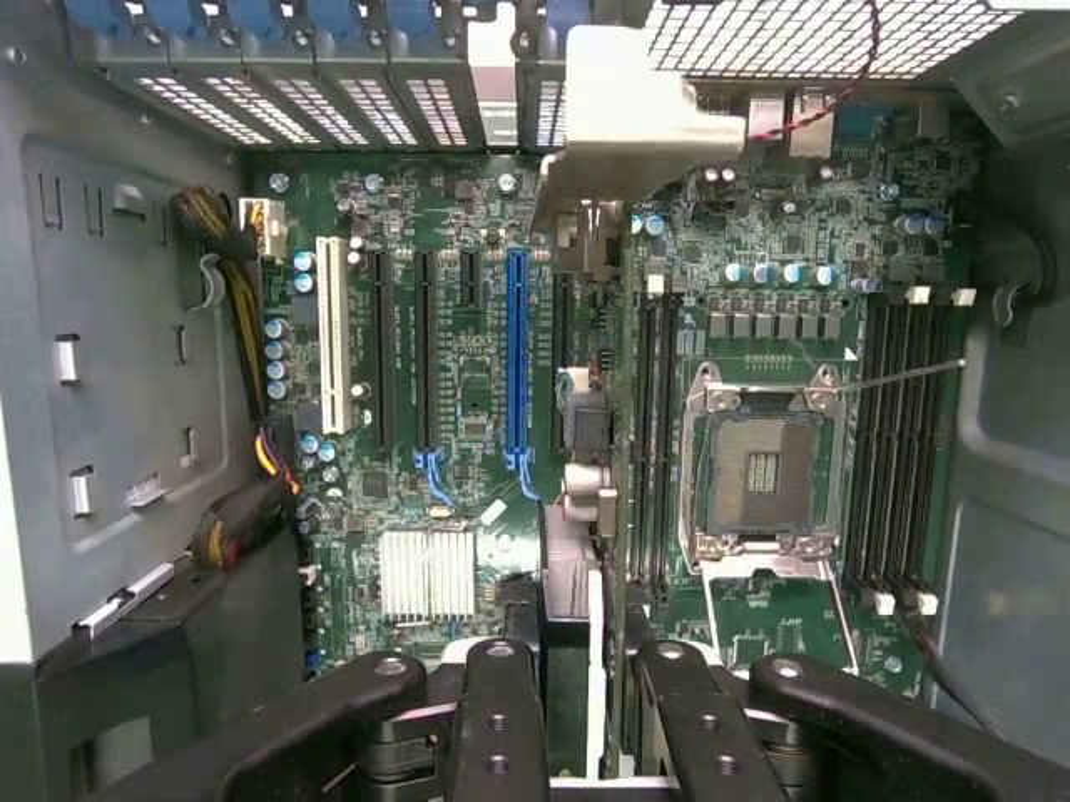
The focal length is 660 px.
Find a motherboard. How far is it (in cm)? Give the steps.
Location: (452, 368)
Edge pixels: (270, 375), (955, 402)
Span in the image = √((955 - 270)² + (402 - 375)²) = 686 px
Actual span ≈ 31.8 cm
Distance from the camera = focal length · actual span / span in the image = 660 · 31.8 / 686 = 30.6 cm
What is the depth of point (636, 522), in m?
0.313
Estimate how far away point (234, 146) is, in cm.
27.6
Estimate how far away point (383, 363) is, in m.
0.300
